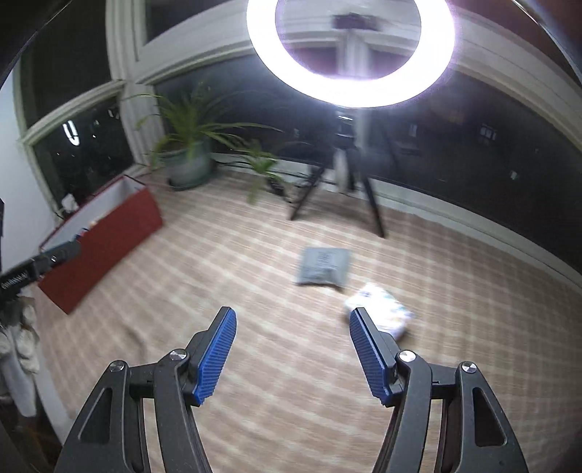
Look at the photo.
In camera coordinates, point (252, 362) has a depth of 24 centimetres.
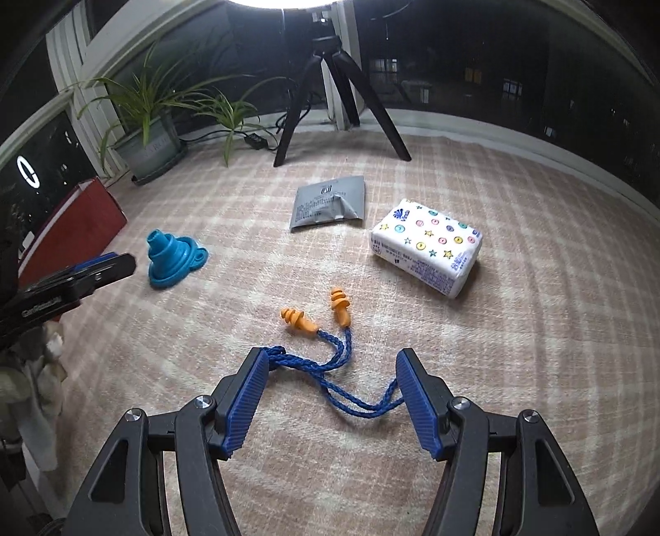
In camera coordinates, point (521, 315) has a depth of 15 centimetres.
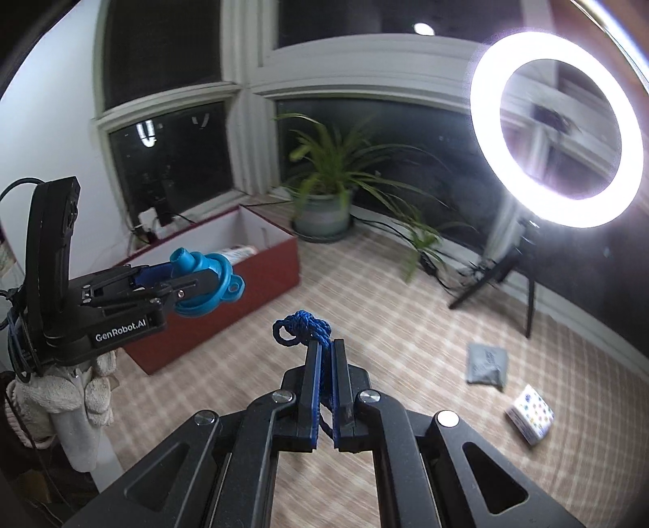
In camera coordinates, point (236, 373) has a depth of 31 centimetres.
